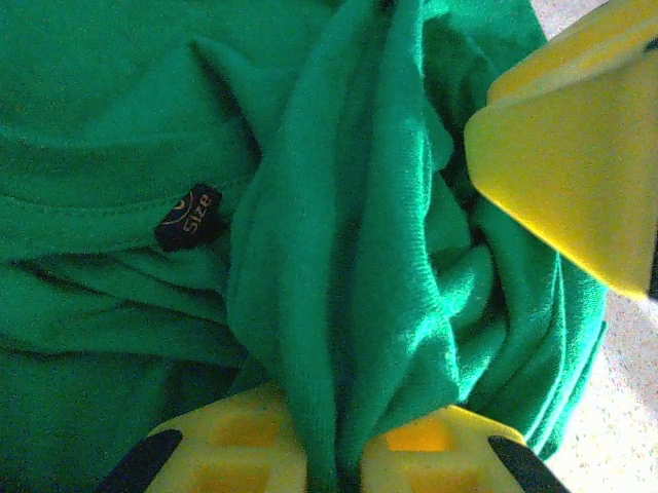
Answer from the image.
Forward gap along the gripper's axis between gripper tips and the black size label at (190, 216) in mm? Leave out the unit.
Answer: 22
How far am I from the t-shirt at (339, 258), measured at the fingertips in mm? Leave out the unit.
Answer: 41
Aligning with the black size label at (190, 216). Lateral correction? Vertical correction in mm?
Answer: left by 35, up by 35
